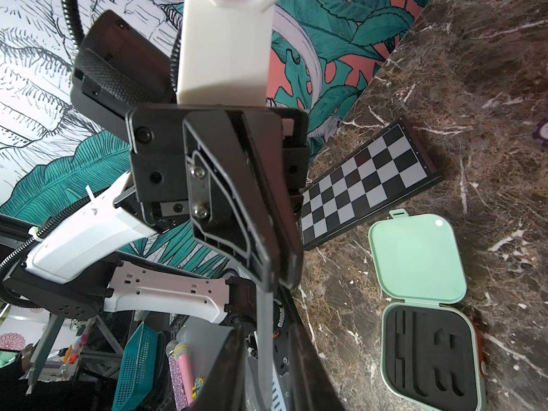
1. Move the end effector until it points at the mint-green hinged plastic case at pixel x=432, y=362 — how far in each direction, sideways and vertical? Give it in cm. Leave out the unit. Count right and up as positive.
[20.6, -20.8]
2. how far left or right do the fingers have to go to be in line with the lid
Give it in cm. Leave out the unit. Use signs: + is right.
19.8
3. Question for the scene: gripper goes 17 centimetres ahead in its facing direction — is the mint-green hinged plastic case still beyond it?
No.
